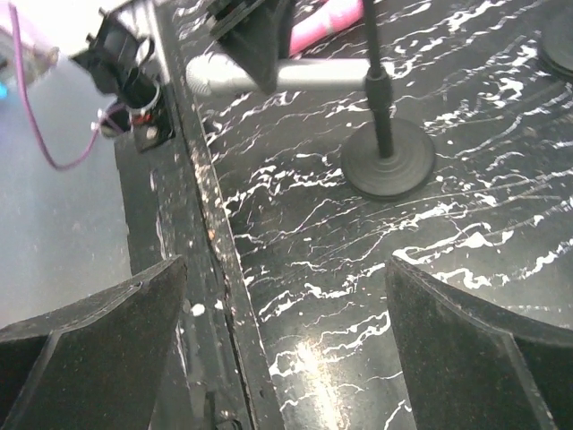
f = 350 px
fingers to the silver-grey mic forward along the approach axis (cm) = 30
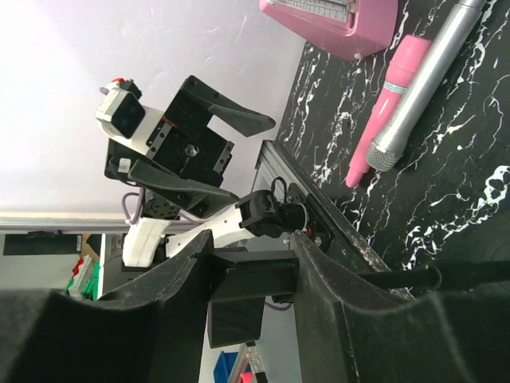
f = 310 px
fingers to the pink mic at [411, 51] forward along the approach axis (cm) = 32
